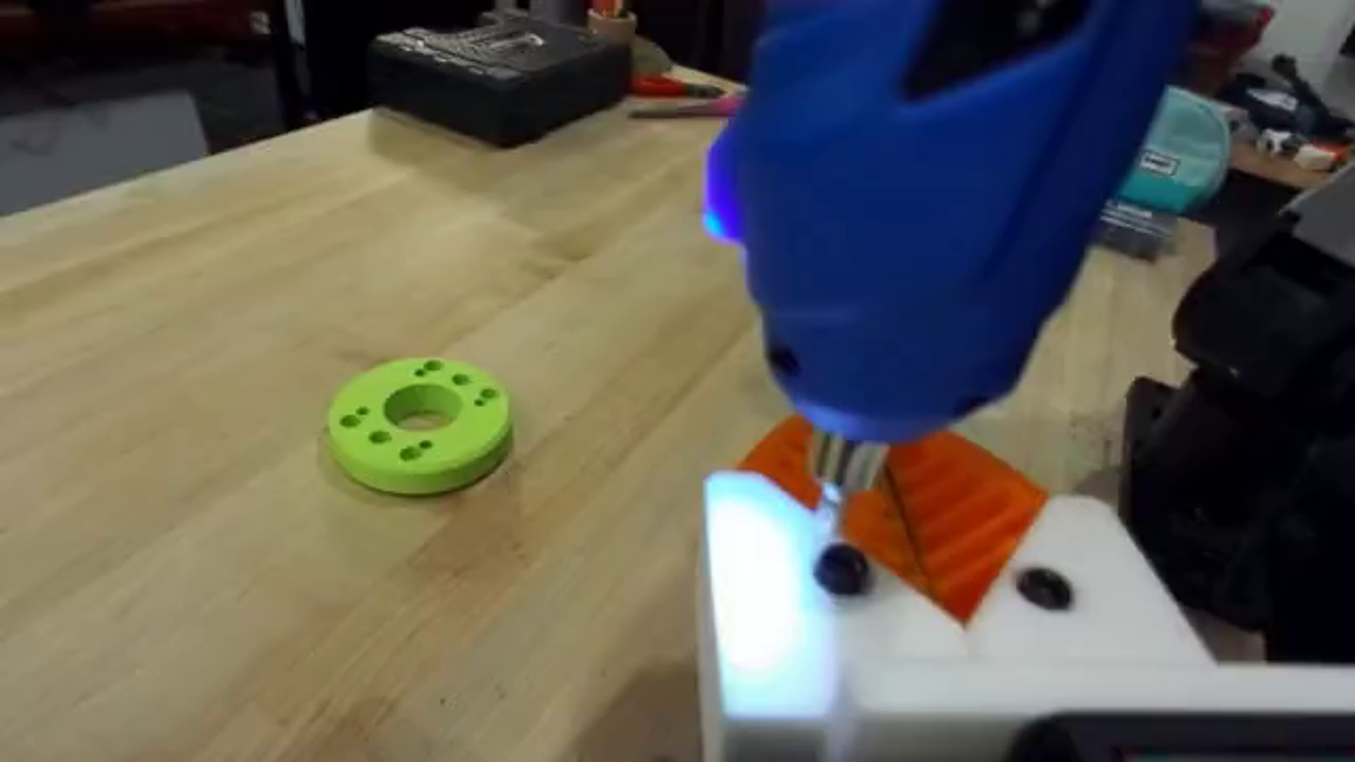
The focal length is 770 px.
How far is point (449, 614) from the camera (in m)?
0.32
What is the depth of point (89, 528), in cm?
32.8
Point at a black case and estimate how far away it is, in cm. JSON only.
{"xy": [500, 81], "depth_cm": 67.4}
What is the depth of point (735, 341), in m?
0.51
